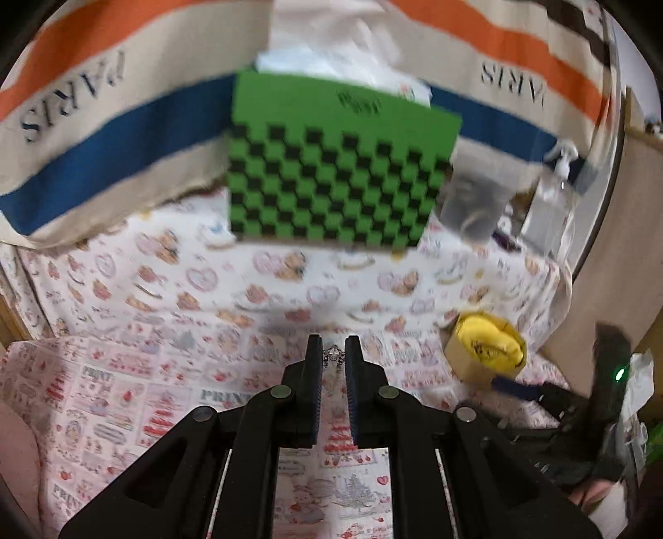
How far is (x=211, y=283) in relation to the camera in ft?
0.813

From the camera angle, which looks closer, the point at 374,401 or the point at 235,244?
the point at 374,401

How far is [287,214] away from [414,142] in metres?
0.116

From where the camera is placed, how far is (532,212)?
317 mm

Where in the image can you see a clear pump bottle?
[551, 207]

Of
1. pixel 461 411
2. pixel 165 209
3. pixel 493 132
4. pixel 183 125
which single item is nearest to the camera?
pixel 461 411

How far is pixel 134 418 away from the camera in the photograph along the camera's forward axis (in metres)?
0.163

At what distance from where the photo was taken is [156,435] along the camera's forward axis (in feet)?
0.522

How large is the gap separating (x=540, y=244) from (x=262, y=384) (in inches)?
19.06

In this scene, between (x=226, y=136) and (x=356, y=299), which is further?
(x=356, y=299)

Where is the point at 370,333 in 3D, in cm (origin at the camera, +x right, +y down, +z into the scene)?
(5.3, 7.3, 32.5)

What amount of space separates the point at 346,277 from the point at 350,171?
11.9cm

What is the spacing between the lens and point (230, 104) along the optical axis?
18.5 cm

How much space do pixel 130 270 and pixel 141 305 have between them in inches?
2.24

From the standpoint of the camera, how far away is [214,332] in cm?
27.9

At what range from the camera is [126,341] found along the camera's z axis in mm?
232

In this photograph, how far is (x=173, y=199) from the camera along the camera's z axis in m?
0.221

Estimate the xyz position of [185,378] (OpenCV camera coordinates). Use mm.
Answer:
(-150, 105, 217)
